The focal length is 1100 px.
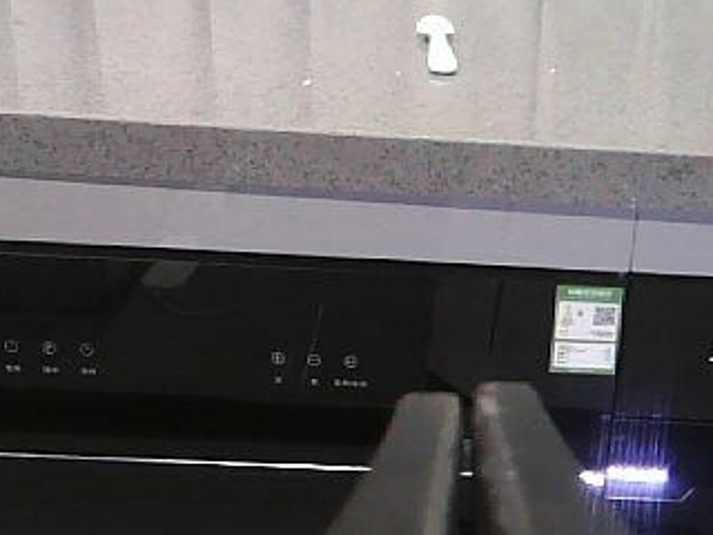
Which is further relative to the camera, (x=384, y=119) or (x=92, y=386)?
(x=92, y=386)

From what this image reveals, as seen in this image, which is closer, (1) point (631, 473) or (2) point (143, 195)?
(2) point (143, 195)

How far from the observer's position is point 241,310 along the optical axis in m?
0.745

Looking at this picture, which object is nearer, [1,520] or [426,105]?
[426,105]

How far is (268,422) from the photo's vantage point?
779mm

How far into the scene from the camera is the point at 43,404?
78.3 cm

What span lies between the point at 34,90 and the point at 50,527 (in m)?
0.304

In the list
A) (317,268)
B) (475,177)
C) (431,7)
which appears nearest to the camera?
(475,177)

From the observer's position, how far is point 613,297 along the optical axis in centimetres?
72.2

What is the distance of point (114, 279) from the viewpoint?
2.432 feet

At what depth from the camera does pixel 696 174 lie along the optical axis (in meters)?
0.668

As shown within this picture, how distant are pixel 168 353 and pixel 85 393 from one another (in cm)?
6.4

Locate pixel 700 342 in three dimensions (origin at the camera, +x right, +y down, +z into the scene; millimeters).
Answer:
(229, 50, 731)

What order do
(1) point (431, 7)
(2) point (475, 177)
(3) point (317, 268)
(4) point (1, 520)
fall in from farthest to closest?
(1) point (431, 7) > (4) point (1, 520) > (3) point (317, 268) > (2) point (475, 177)

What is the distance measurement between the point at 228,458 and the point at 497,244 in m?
0.233

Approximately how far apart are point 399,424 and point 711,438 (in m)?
0.702

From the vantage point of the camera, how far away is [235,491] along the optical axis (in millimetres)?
792

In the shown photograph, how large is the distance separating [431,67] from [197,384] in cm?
28.3

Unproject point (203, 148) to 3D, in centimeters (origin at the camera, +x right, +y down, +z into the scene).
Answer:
(-9.3, -7.3, 69.1)

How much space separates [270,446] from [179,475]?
0.214 ft

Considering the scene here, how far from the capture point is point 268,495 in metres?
0.793

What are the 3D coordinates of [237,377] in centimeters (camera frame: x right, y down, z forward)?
(-7.9, 7.4, 76.6)

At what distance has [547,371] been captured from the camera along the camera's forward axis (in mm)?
749
